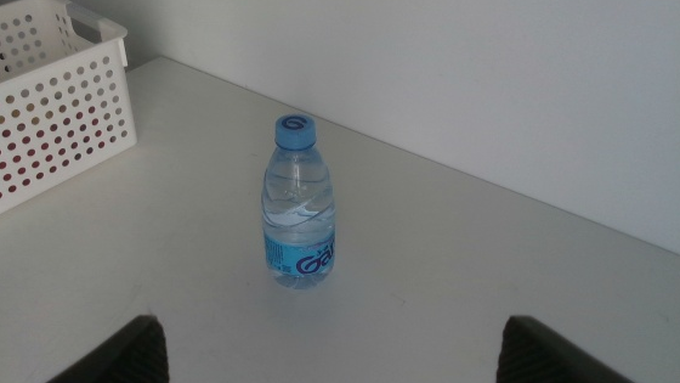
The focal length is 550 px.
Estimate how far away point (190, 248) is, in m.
0.557
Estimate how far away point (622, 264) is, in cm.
53.4
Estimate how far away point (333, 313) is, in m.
0.494
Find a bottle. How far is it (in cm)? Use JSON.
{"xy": [302, 206], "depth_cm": 44.1}
